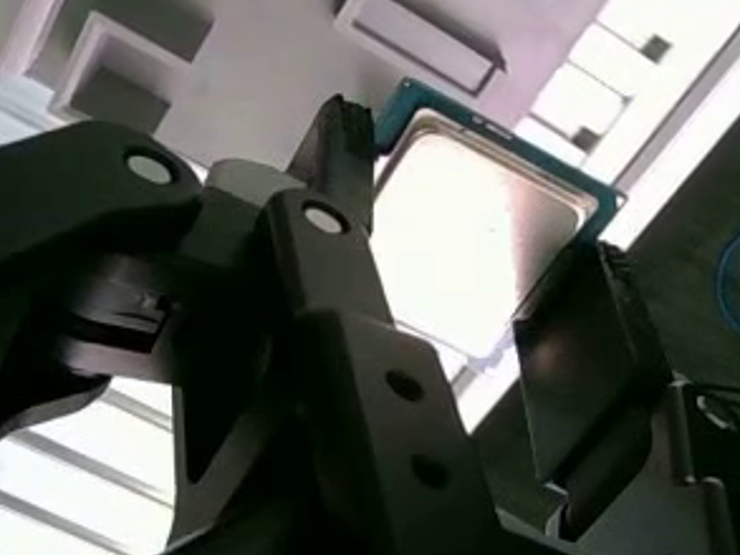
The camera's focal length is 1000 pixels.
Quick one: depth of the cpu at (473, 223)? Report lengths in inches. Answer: 6.1 inches
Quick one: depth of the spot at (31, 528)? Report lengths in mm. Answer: 464 millimetres
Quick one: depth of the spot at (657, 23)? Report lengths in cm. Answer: 34.0 centimetres
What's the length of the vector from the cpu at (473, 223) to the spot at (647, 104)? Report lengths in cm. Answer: 22.4 centimetres
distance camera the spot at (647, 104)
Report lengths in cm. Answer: 35.5 centimetres
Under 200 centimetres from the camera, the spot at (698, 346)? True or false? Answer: True
